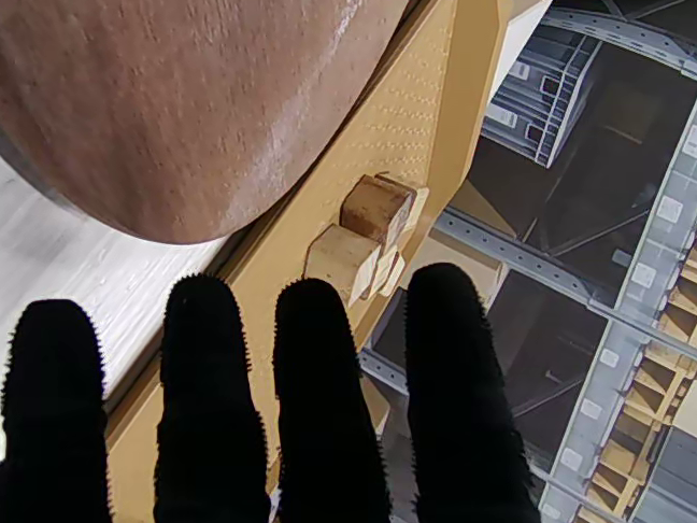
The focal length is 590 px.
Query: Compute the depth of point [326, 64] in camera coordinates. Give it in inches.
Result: 8 inches.
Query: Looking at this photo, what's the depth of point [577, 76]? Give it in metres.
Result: 0.68 metres.
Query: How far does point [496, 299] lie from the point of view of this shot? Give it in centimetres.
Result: 64 centimetres.
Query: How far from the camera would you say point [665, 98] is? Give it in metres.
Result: 0.66 metres.
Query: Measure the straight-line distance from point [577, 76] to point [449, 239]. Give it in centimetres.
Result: 21 centimetres.
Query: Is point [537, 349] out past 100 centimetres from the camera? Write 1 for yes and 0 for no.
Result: 0
